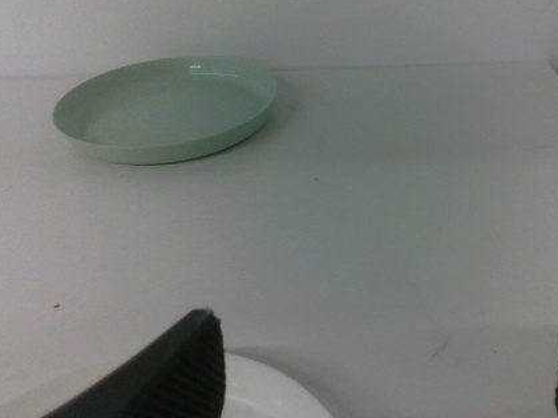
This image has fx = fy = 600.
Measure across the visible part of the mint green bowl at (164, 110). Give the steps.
Actual size: about 18.2 cm
Edges: (56, 124), (274, 97)
Size in the image = sqrt((274 - 56)^2 + (124 - 97)^2) = 220 px
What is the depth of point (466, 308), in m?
0.32
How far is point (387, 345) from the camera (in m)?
0.30
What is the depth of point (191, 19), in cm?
60.1
